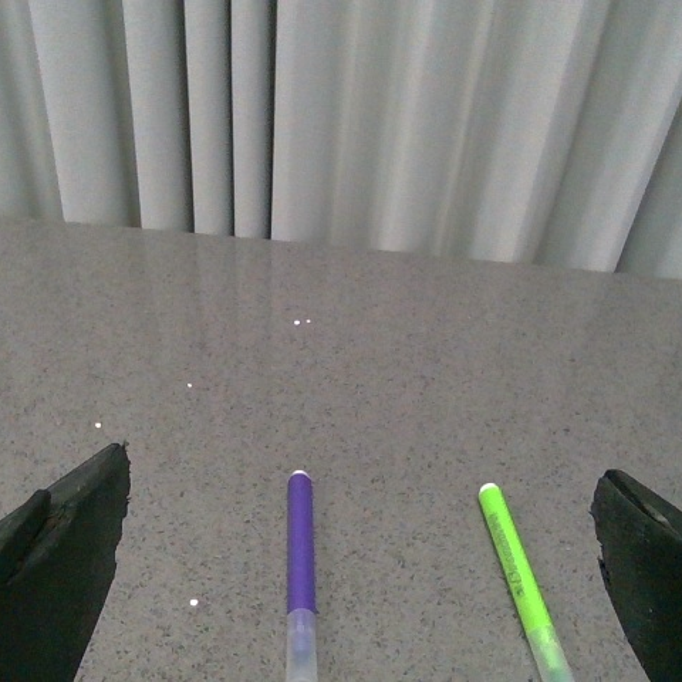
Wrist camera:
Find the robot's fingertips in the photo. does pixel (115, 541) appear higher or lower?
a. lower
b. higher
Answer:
a. lower
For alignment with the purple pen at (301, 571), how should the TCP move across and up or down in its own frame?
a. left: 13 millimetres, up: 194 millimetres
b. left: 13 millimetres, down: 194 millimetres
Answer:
b. left: 13 millimetres, down: 194 millimetres
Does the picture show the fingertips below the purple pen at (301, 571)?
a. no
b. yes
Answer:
a. no
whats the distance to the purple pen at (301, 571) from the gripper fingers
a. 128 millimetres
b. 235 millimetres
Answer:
b. 235 millimetres
